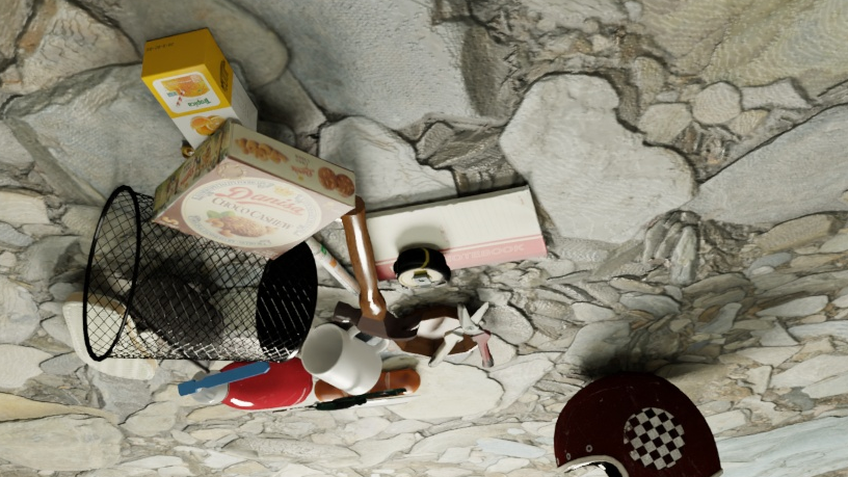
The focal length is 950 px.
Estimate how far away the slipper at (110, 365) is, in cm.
126.9
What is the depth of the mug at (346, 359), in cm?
131.4
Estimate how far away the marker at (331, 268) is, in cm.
114.5
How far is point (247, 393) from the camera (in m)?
1.260
